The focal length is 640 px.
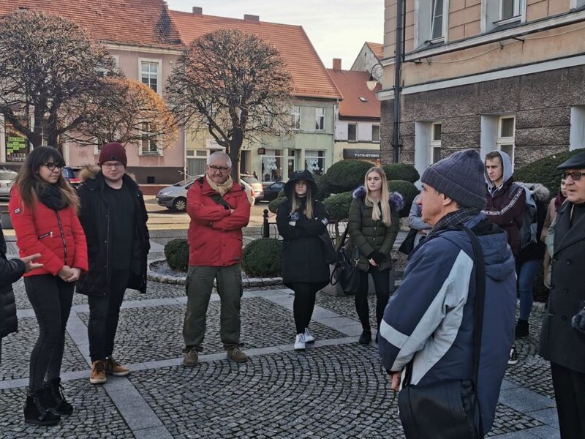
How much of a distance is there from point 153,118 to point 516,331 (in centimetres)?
2622

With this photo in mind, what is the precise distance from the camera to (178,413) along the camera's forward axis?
4.66 metres

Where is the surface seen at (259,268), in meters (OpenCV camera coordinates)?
(-0.51, 0.76, 9.87)

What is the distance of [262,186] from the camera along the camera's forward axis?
33561 mm

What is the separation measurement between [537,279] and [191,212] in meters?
4.56

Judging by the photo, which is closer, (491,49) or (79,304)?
(79,304)

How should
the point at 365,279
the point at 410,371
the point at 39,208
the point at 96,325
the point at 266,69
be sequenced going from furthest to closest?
the point at 266,69 > the point at 365,279 > the point at 96,325 > the point at 39,208 > the point at 410,371

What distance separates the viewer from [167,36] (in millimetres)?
43178

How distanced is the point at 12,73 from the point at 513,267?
2287cm

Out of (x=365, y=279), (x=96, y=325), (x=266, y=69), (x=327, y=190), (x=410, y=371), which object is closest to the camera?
(x=410, y=371)

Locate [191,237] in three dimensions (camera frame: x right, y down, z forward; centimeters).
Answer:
(-92, 16, 588)

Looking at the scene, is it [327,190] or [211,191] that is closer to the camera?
[211,191]

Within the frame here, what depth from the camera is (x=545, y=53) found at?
39.3ft

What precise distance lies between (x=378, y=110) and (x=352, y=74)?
614 centimetres

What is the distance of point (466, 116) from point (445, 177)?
12118mm

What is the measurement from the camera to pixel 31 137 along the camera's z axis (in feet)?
71.8

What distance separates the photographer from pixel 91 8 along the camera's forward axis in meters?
42.1

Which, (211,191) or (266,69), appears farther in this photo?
(266,69)

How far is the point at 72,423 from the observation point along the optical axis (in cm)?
446

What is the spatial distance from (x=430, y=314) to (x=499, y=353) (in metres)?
0.38

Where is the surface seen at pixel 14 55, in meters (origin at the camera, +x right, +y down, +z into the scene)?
(-9.51, -5.59, 22.02)

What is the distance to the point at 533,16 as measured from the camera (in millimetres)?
12224

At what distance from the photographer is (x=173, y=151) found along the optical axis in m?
42.9
